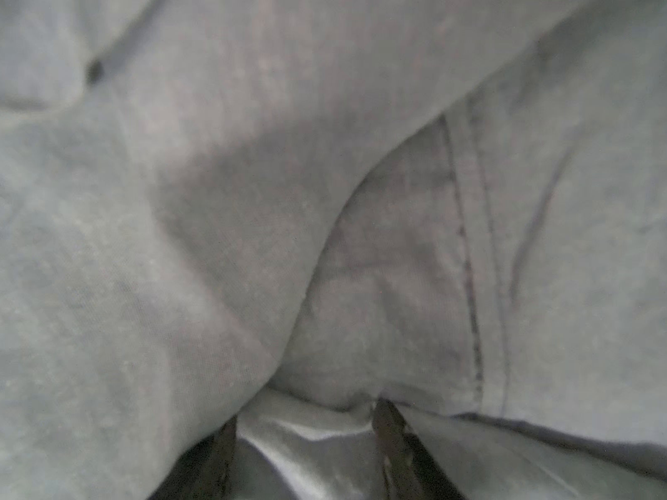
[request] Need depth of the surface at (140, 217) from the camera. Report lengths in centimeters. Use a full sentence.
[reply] The surface at (140, 217) sits 7.9 centimeters from the camera.
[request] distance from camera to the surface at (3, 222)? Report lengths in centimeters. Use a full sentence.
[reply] Seen from the camera, the surface at (3, 222) lies at a depth of 7.5 centimeters.
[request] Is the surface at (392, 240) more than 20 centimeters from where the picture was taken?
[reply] No
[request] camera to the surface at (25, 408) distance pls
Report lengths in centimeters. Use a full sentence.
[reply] In this image, the depth of the surface at (25, 408) is roughly 8.0 centimeters.
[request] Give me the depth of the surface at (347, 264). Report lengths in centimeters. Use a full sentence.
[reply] From the lens, the surface at (347, 264) is about 9.1 centimeters away.
